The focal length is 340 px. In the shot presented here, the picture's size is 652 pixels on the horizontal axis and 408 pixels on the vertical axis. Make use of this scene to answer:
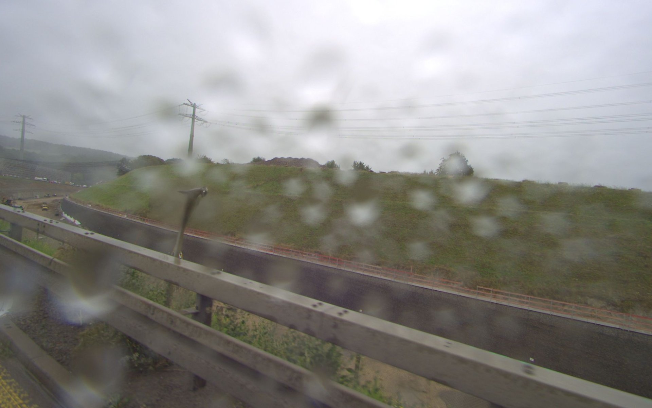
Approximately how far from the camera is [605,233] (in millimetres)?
41637

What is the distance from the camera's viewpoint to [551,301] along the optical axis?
118 ft

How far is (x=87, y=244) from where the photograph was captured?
2145 centimetres

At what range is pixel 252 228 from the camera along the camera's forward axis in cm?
333

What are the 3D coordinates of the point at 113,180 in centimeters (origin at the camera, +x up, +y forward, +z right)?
(26, 274, -175)

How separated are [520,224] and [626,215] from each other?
1395 centimetres

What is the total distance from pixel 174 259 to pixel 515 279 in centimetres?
3801

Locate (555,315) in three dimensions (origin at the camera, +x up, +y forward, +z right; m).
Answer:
(-9.72, 33.15, 22.57)

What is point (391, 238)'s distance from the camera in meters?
52.0

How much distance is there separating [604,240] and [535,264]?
30.4 ft

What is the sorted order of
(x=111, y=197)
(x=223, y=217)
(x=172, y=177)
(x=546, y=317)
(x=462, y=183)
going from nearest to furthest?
(x=111, y=197)
(x=172, y=177)
(x=223, y=217)
(x=546, y=317)
(x=462, y=183)

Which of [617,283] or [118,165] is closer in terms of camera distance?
[118,165]

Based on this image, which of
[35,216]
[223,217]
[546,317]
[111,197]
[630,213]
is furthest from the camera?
[630,213]

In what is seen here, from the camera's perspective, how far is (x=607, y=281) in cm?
3589

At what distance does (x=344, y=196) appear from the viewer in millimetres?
71976

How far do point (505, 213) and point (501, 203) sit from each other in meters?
6.06

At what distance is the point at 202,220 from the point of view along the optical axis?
3.23 m

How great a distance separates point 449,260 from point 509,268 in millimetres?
7051

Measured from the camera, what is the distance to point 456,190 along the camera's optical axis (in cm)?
6193

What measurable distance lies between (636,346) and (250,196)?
40.1 metres

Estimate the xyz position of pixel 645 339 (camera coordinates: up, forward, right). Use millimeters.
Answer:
(-10671, 29417, 27884)

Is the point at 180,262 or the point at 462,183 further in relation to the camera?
the point at 462,183

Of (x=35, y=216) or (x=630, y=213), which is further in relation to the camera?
(x=630, y=213)
